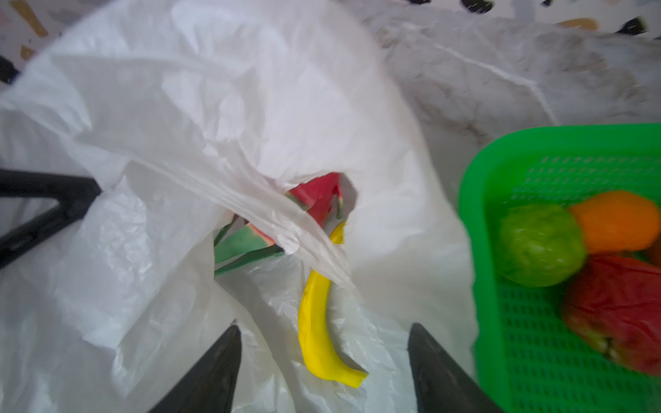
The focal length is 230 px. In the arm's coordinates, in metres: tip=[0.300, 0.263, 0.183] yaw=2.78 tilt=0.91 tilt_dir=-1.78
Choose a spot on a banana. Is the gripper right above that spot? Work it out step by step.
Banana: pixel (324, 364)
Where the gripper would land: (355, 324)
Offset right in the image ≈ -0.028 m
Offset up in the image ≈ -0.031 m
Image right, in the arm's axes = (cos(yaw), sin(yaw)) = (cos(2.78), sin(2.78)) = (-0.935, 0.354)
Image up, in the arm's axes = (-sin(yaw), cos(yaw)) = (-0.354, -0.935)
Move = offset right × image right + offset up × image up = -0.028 × (-0.935, 0.354) + (-0.031) × (-0.354, -0.935) = (0.037, 0.019) m
Target = tip + move = (0.300, 0.263) + (0.037, 0.019) = (0.337, 0.282) m
Distance to move = √(0.037² + 0.019²) = 0.042 m
Lined up (within 0.02 m)? 0.042 ≥ 0.02, so no
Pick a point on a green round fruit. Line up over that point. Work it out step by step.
Green round fruit: pixel (540, 248)
Where the gripper would land: (355, 324)
Offset right in the image ≈ 0.149 m
Offset up in the image ≈ 0.049 m
Image right, in the arm's axes = (cos(yaw), sin(yaw)) = (cos(2.78), sin(2.78)) = (-0.935, 0.354)
Image up, in the arm's axes = (-sin(yaw), cos(yaw)) = (-0.354, -0.935)
Move = offset right × image right + offset up × image up = 0.149 × (-0.935, 0.354) + 0.049 × (-0.354, -0.935) = (-0.157, 0.007) m
Target = tip + move = (0.300, 0.263) + (-0.157, 0.007) = (0.143, 0.270) m
Distance to move = √((-0.157)² + 0.007²) = 0.157 m
Lined up before moving (within 0.02 m)? 0.157 ≥ 0.02, so no
